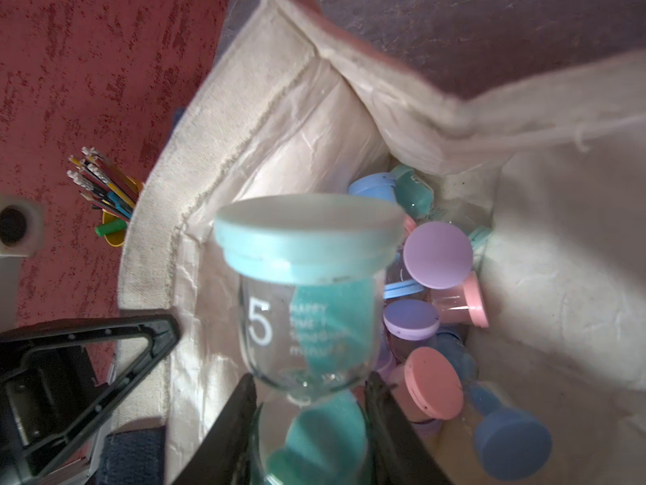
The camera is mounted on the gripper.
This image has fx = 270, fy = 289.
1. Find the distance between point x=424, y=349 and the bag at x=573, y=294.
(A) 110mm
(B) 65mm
(A) 110mm
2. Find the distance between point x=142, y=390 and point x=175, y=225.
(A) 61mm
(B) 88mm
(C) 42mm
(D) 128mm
(B) 88mm
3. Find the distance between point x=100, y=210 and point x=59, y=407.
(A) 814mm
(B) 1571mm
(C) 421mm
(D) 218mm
(C) 421mm
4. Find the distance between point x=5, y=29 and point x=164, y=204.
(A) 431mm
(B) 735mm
(A) 431mm
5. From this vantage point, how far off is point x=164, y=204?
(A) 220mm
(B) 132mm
(B) 132mm
